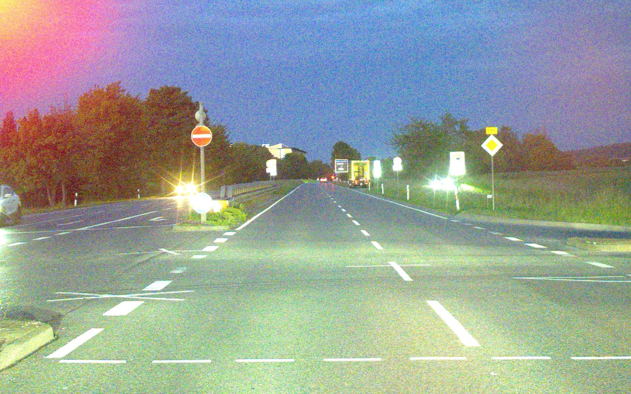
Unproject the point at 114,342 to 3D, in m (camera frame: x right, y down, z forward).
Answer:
(-1.85, 1.33, 11.18)

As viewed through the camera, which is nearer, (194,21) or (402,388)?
(402,388)

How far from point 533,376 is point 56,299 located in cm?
770

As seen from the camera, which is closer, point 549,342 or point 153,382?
point 153,382

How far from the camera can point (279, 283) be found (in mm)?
17400

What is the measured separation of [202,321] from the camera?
12840 mm

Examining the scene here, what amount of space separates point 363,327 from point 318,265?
863 cm

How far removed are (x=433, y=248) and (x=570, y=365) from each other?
1607 cm

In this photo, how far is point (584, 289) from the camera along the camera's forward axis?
16.9m

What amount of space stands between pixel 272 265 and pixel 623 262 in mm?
6428

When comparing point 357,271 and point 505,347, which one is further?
point 357,271

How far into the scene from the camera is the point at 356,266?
2062cm

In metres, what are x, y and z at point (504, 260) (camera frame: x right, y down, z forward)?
(3.48, 1.17, 22.33)

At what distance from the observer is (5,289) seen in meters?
16.9

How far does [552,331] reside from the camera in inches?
476

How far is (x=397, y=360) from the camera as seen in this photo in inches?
399

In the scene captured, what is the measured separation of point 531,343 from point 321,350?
77.5 inches

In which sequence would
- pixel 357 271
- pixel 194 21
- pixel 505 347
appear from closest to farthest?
pixel 505 347 → pixel 357 271 → pixel 194 21

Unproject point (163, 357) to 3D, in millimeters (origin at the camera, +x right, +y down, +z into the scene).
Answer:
(-1286, 1354, 10280)

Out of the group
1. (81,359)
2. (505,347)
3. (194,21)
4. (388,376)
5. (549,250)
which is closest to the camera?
(388,376)

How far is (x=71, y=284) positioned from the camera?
687 inches

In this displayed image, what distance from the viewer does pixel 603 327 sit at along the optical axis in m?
12.4

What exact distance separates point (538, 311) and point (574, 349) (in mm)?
3061
